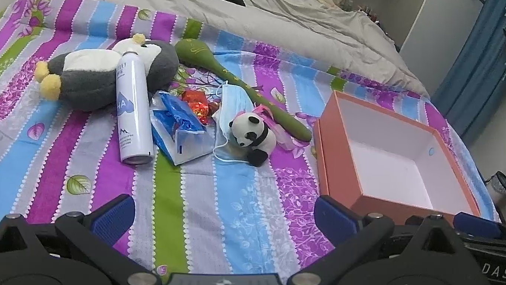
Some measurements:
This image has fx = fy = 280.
**I'd like to know the distance between the green long-handled massager at (245, 88) and the blue packet at (177, 130). Give it in inches.**
10.4

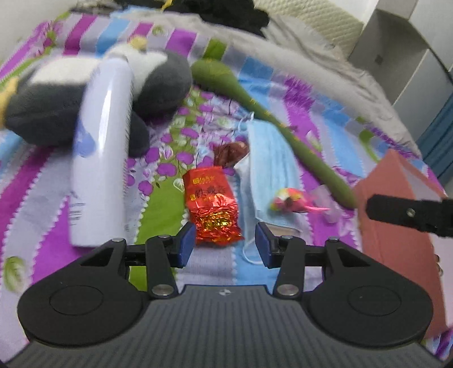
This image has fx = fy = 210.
**I'd like to know the distance between the white spray bottle at (99, 158) and the blue face mask at (272, 170). Give it in inches.**
8.1

